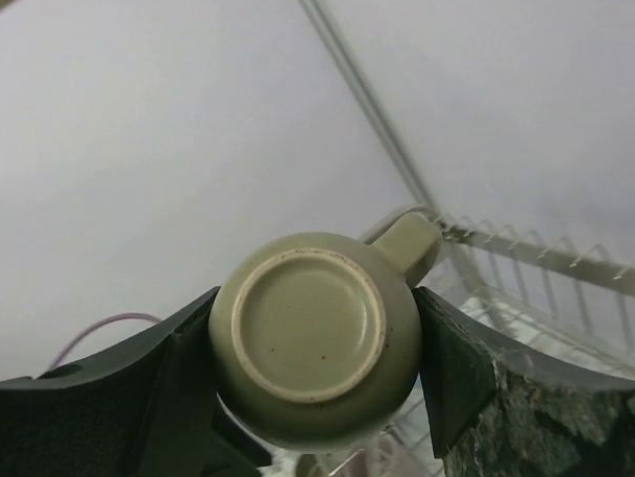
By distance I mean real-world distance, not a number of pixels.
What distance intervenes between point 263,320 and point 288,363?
1.3 cm

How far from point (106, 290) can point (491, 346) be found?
2.636 feet

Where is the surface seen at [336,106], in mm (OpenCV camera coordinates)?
(37, -256, 798)

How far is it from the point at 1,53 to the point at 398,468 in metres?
0.88

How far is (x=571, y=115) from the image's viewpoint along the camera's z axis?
1.388 feet

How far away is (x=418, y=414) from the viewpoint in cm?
73.3

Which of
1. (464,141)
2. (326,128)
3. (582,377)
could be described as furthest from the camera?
(326,128)

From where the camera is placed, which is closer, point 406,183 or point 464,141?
point 464,141

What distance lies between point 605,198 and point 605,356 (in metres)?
0.30

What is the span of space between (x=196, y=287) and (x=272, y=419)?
2.422 feet

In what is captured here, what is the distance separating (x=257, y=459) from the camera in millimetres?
468

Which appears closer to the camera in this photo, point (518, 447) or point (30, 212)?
point (518, 447)

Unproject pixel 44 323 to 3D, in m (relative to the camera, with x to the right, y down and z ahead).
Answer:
(-0.500, 0.155, 0.744)

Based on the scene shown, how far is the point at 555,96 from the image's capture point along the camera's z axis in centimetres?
42.6

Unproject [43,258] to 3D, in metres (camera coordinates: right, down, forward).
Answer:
(-0.487, 0.035, 0.723)

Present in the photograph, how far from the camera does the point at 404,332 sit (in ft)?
0.35

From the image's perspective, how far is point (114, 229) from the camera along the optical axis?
2.435 ft

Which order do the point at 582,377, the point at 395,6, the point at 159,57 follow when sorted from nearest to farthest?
the point at 582,377, the point at 395,6, the point at 159,57

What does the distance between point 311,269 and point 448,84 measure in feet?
1.78

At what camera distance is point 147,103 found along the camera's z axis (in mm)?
714

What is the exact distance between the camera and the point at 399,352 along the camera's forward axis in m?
0.10

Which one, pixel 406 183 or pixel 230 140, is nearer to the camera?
pixel 230 140

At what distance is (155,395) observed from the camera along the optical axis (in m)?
0.08
